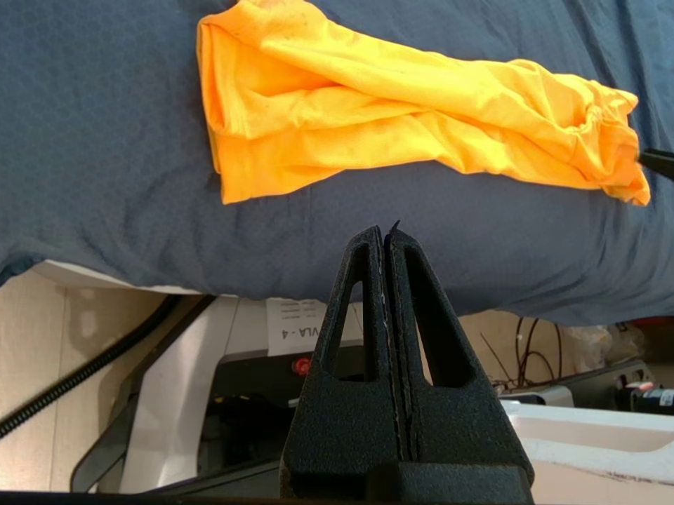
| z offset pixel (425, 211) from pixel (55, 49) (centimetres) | 16.3 |
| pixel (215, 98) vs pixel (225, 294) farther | pixel (225, 294) |
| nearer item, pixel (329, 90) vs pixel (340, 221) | pixel (329, 90) |
